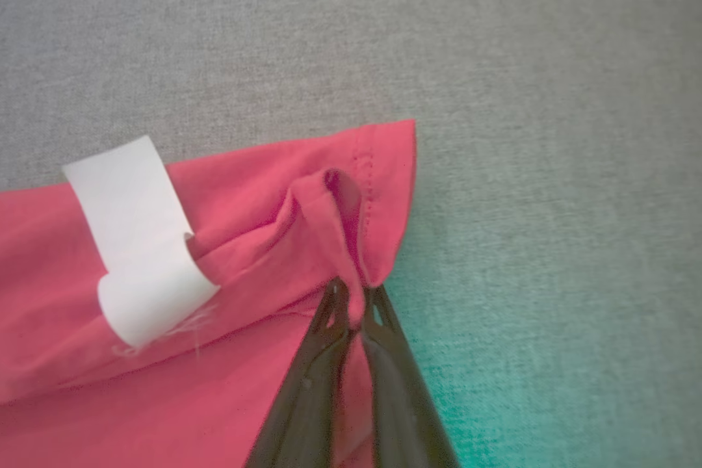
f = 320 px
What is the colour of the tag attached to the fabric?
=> White
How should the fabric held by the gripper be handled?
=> It should be gripped gently and moved slowly so that the soft fabric does not slip or tear.
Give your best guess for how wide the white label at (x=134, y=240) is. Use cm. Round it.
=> About 3 centimetres, judging by the image.
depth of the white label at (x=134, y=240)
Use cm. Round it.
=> The camera is 9 centimetres from the white label at (x=134, y=240).
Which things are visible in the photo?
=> A pinkish-red piece of fabric with a white tag, a dark gripper and a grey surface are visible.
